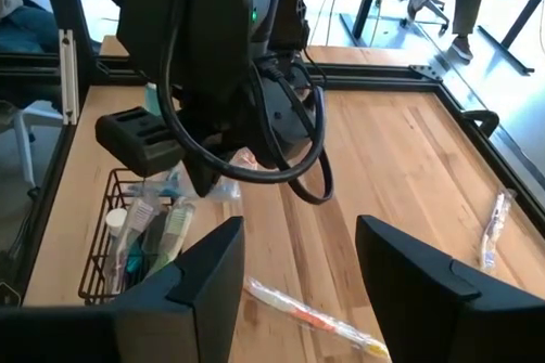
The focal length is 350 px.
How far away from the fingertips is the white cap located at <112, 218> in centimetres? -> approx. 30.5 cm
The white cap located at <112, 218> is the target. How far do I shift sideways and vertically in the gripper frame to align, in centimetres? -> 17.5 cm to the left and 11.8 cm down
